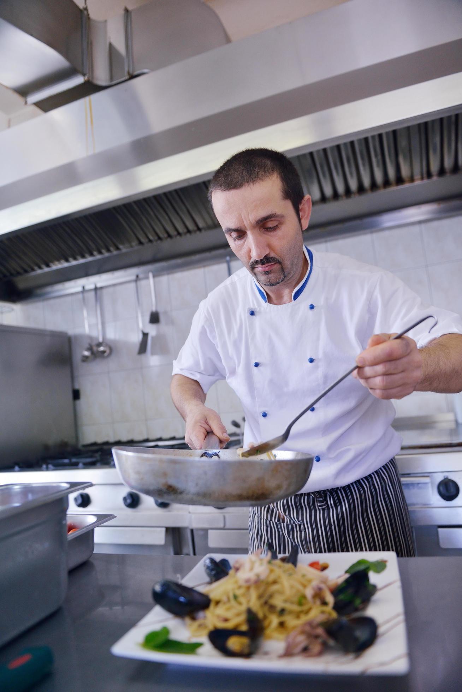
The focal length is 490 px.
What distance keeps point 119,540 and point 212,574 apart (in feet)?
5.12

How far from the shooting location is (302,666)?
0.54m

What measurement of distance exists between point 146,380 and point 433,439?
5.87 ft

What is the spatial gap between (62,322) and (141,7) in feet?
6.52

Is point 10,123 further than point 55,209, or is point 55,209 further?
point 10,123

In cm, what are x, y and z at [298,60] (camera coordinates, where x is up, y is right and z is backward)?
(104, 24, -176)

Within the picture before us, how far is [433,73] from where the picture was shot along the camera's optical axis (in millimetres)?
1678

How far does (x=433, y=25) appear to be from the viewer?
1.59 meters

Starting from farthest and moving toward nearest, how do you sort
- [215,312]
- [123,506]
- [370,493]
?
[123,506] > [215,312] > [370,493]

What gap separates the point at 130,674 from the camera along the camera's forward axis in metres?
0.64

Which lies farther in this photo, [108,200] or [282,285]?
[108,200]

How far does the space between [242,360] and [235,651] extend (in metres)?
0.96

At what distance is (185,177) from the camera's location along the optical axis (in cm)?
221

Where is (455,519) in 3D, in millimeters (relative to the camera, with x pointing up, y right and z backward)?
(-623, 804, -1739)

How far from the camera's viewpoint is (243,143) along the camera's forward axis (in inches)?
78.7

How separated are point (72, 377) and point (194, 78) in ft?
7.05

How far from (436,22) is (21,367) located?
2735mm

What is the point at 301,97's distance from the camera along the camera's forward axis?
5.93 feet

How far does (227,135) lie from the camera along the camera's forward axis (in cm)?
196

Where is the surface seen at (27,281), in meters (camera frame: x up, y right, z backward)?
(0.45, -1.43, -3.42)

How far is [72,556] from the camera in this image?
105 cm

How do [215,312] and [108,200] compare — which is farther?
[108,200]

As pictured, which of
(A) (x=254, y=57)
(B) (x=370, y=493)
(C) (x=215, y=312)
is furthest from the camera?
(A) (x=254, y=57)
